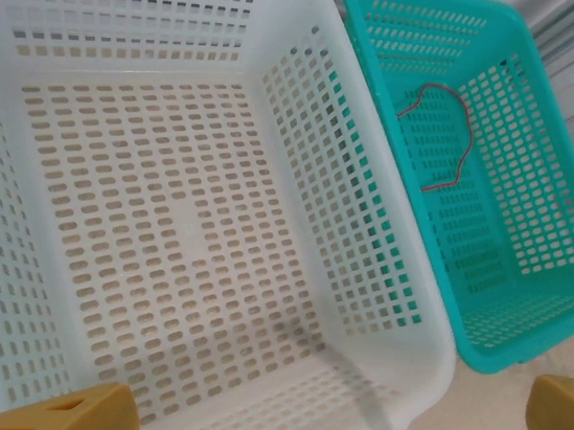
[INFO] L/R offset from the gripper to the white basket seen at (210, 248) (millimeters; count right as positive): -93
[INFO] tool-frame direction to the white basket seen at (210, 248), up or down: down
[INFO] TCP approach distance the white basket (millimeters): 222
